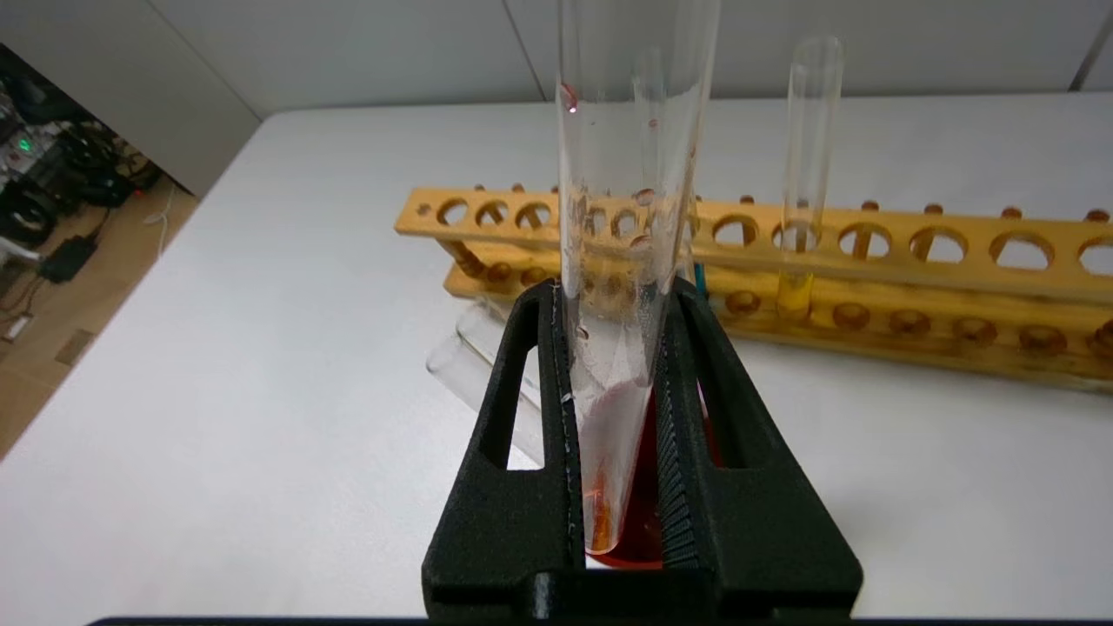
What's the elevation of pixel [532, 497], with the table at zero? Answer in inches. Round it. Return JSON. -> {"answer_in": 9}
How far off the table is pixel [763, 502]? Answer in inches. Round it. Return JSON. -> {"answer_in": 9}
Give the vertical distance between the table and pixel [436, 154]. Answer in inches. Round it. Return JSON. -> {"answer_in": 0}
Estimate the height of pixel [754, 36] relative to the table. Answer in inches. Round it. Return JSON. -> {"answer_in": 2}
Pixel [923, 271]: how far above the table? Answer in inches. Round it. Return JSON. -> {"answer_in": 3}
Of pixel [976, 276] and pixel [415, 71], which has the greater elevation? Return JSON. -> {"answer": "pixel [976, 276]"}
